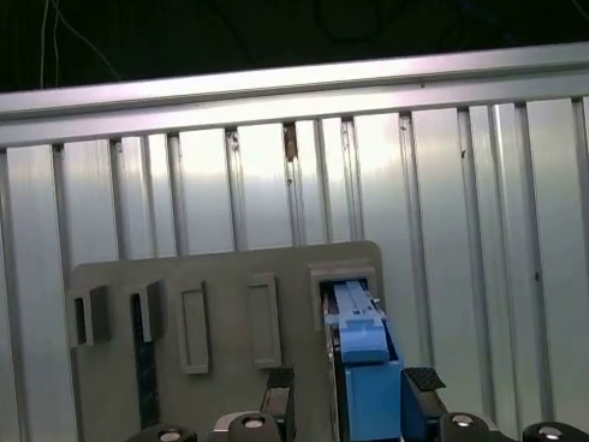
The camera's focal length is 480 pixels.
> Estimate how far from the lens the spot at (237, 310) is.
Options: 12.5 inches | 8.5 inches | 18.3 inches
12.5 inches
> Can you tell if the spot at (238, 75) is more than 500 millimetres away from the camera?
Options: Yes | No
No
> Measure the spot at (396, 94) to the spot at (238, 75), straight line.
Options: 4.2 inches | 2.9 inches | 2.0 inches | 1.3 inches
4.2 inches
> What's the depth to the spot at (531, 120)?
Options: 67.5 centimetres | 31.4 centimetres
31.4 centimetres
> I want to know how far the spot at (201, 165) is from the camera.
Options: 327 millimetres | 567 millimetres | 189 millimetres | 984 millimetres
327 millimetres
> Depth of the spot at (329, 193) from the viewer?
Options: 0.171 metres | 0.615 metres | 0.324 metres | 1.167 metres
0.324 metres
